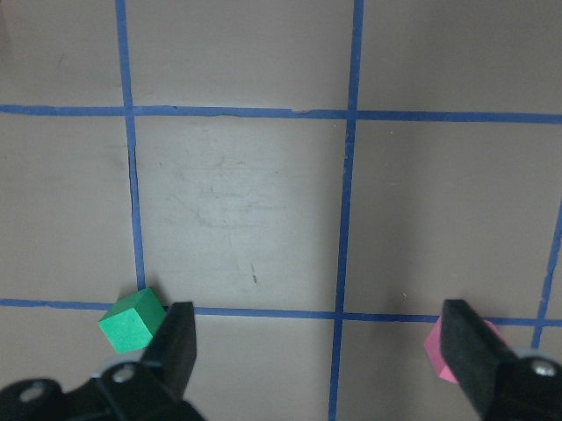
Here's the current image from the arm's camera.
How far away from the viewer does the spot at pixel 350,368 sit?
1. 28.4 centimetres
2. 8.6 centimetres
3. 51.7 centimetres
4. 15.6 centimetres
3.
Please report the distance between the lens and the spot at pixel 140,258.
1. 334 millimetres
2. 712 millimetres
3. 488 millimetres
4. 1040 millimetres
3.
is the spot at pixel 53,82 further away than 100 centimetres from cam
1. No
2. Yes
1.
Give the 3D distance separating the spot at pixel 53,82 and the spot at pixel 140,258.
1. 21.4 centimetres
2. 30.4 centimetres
1.
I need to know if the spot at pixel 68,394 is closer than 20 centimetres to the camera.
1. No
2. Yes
2.
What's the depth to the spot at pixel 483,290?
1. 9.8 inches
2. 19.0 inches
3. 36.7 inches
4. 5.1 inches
2.
